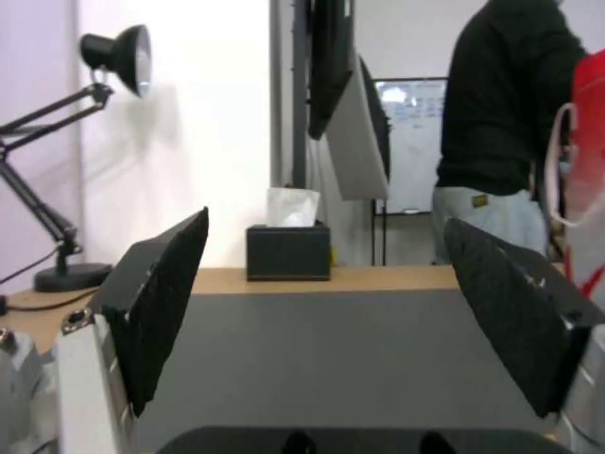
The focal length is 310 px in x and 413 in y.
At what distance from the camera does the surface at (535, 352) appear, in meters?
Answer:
0.086 m.
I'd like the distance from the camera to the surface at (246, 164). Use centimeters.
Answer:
85.5 cm.
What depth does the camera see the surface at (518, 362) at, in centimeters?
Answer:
9.2 cm.
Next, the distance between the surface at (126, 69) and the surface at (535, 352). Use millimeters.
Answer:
808 mm.
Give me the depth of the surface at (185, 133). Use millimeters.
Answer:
853 mm.
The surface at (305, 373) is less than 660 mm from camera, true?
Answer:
Yes.
